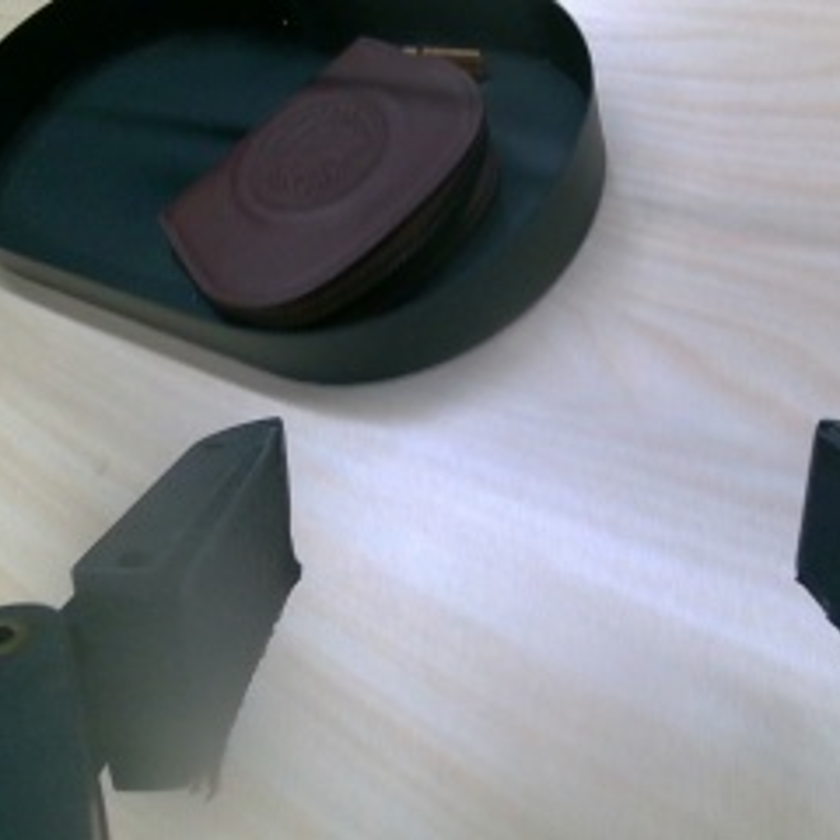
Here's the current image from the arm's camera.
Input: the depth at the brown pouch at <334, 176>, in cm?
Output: 23.7
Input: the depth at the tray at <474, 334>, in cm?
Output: 22.2
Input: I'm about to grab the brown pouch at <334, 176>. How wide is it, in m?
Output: 0.106
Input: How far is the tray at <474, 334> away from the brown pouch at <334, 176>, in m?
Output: 0.069
